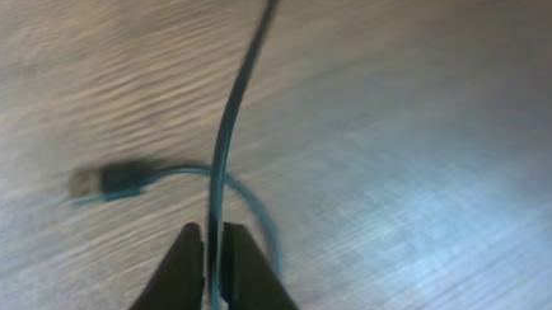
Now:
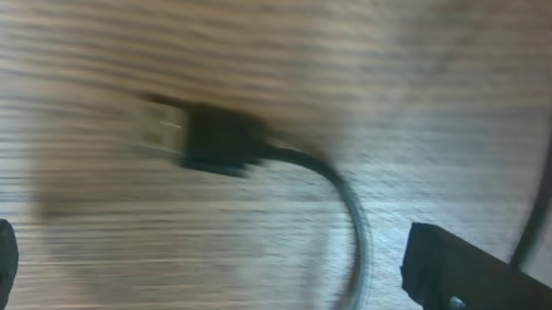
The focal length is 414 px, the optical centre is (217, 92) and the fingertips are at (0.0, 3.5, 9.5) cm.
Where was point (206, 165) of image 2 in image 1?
[116, 194]
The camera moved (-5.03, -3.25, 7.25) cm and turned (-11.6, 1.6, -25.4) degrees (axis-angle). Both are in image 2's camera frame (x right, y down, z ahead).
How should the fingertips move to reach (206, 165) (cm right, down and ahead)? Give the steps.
Match in image 1: (116, 194)
Lens distortion: small
With the camera's turn undone = (116, 194) rotated by (11.6, -1.6, 25.4) degrees = (90, 57)
Parallax in x = 90 - 206 = -116 px
Pixels from centre = 90 - 217 = -127 px
Depth = (focal length × move right - pixels from centre × move ahead) / parallax = (414 × (-5.03) - (-127) × 7.25) / (-116) = (-2082.42 - (-920.75)) / (-116) = -1161.67 / (-116) = 10.0 cm
Right of the camera = (x - centre x) × depth / focal length = (206 - 217) × 10.0 / 414 = -0.3 cm
Down from the camera = (y - centre y) × depth / focal length = (165 - 92) × 10.0 / 414 = 1.8 cm
Offset = (right, down, depth) - fingertips = (-0.3, 1.8, 10.0) - (0.0, 3.5, 9.5) = (-0.3, -1.7, 0.5) cm
Between the fingers? maybe
